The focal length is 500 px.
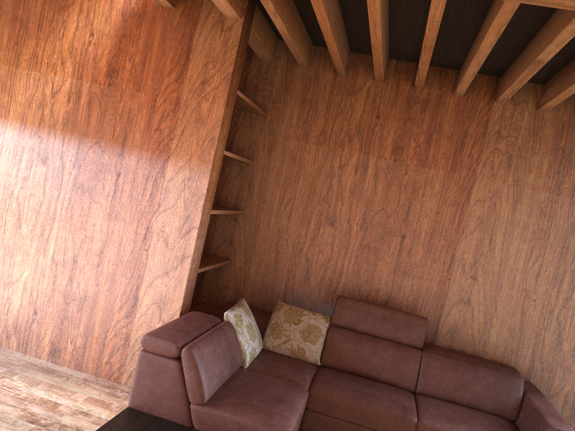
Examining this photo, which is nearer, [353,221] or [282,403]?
[282,403]

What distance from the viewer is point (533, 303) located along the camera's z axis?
3.40m

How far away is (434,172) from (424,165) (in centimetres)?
9

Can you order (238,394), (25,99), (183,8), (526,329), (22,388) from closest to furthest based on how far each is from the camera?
(238,394)
(22,388)
(183,8)
(25,99)
(526,329)

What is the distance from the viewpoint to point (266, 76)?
147 inches

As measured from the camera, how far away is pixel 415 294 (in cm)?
354

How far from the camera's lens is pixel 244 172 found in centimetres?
376

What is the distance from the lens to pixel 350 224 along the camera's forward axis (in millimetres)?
3619

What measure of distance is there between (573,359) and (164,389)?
268 centimetres

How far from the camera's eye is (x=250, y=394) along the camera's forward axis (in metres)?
2.56

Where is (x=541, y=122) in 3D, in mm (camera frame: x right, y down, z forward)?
(1664, -653, 3376)

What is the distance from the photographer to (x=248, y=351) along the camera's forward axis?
2992 mm

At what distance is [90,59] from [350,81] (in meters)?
1.75

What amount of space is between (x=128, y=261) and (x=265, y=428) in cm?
134

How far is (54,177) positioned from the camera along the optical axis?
3.12 m

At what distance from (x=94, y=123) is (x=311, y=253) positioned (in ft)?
5.62

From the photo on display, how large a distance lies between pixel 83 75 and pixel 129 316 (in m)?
1.51

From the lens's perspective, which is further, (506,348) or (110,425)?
(506,348)

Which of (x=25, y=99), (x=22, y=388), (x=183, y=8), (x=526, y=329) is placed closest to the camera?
(x=22, y=388)

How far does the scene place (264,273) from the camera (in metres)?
3.74

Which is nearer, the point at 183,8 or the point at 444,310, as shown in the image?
the point at 183,8

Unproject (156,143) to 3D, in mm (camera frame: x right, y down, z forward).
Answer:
(-833, -447, 2991)

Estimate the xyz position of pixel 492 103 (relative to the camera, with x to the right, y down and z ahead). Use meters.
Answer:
(1.36, -0.79, 3.43)
